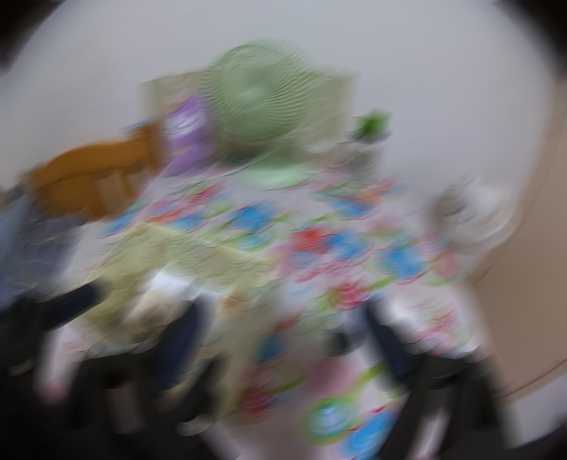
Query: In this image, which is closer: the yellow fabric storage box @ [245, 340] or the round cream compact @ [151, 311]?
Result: The yellow fabric storage box.
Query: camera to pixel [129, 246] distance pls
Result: 22.9 cm.
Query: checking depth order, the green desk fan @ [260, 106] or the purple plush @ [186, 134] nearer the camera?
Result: The green desk fan.
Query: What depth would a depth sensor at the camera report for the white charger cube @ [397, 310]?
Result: 24.0 cm.
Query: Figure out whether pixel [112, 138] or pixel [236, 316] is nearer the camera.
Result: Pixel [236, 316].
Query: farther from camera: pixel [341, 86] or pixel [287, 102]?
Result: Pixel [341, 86].
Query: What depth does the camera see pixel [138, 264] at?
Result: 24.8 cm.
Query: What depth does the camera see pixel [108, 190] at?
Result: 65.2 cm.
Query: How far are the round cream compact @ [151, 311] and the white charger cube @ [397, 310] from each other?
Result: 30.3 cm.
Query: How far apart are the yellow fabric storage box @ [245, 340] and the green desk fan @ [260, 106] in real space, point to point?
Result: 36.8 cm.
